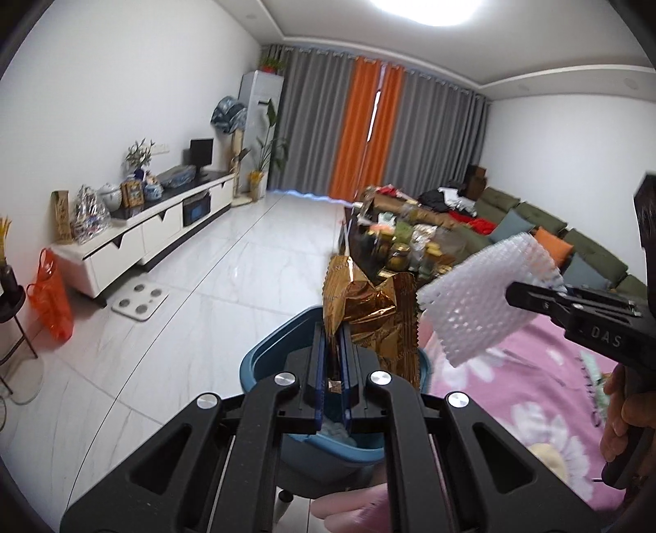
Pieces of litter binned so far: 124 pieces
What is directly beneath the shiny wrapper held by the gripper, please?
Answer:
A blue bin
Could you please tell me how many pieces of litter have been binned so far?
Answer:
So far, 124 pieces of litter have been binned.
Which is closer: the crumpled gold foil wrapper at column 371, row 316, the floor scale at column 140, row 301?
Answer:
The crumpled gold foil wrapper
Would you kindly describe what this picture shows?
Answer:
A black gripper holds a crumpled wrapper over a bin in a living room with a pale tiled floor, a white cabinet, a green sofa, and grey and orange curtains.
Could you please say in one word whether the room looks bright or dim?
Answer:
Bright
